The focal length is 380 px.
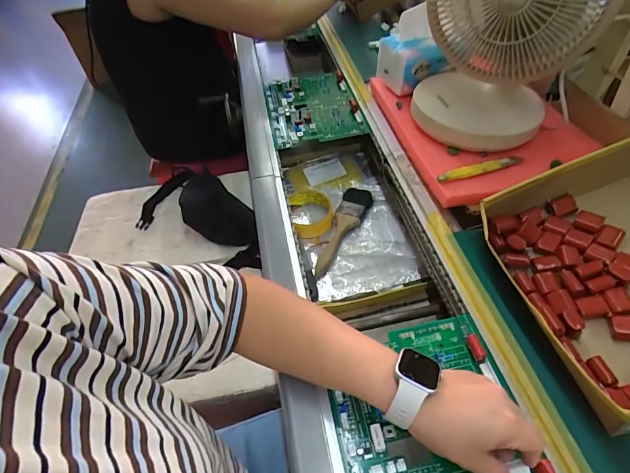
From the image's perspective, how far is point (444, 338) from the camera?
426 millimetres

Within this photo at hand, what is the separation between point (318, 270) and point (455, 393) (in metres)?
0.31

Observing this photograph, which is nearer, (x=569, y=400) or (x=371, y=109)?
(x=569, y=400)

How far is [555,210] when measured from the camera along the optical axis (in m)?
0.48

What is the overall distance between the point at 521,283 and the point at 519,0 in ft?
1.09

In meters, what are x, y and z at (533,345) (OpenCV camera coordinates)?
(0.227, 0.113, 0.398)

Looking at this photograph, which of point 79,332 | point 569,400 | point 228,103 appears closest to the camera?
point 79,332

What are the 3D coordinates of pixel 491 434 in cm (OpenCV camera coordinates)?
(13.6, 15.2, 29.5)

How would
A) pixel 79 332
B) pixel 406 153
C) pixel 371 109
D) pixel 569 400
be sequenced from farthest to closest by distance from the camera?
pixel 371 109
pixel 406 153
pixel 569 400
pixel 79 332

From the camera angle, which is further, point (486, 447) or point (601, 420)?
point (601, 420)

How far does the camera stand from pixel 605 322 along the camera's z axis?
1.309 ft

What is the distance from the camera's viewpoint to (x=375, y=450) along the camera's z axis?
0.36 metres

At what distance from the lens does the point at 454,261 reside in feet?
1.55

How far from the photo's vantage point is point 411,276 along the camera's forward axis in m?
0.58

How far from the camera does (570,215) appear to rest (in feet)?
1.56

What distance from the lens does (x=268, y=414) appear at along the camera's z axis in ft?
1.78

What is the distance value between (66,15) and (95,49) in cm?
118.4

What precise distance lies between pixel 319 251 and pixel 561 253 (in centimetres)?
33.0

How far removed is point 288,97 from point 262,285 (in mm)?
481

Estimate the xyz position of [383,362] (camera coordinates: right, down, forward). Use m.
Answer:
(0.057, 0.106, 0.322)

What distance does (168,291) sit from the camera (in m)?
0.32

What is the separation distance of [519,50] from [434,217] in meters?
0.23

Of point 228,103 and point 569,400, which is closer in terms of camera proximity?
point 569,400
